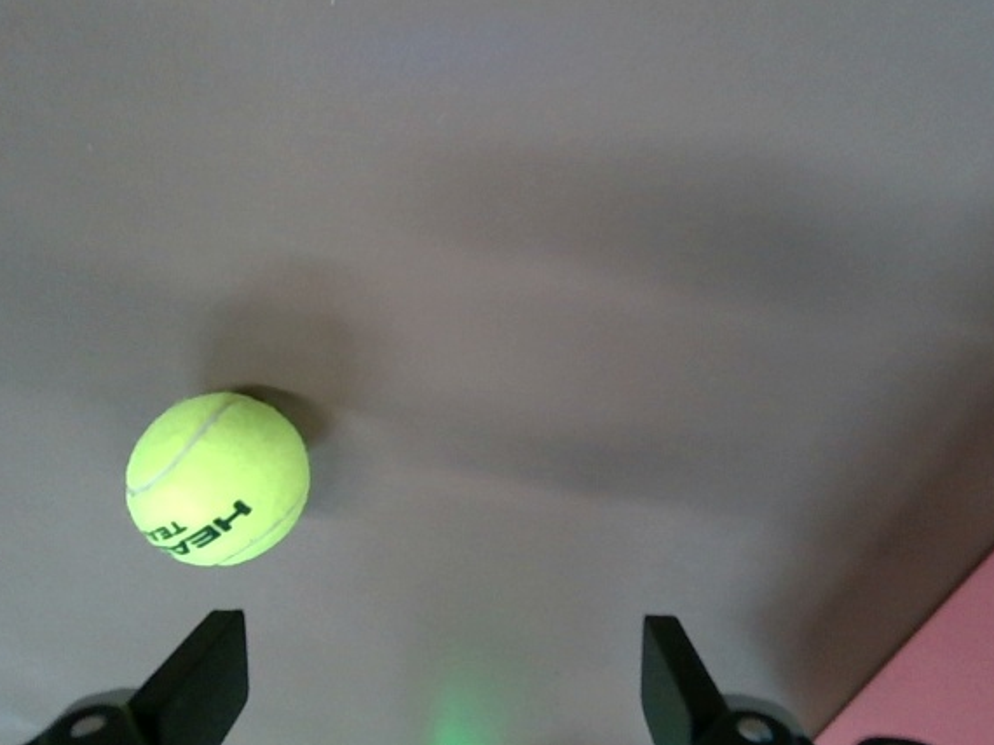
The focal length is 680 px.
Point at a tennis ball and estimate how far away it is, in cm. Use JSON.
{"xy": [217, 471], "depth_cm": 23.5}
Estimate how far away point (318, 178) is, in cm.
22.7
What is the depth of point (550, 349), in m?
0.258
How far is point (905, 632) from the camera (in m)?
0.338
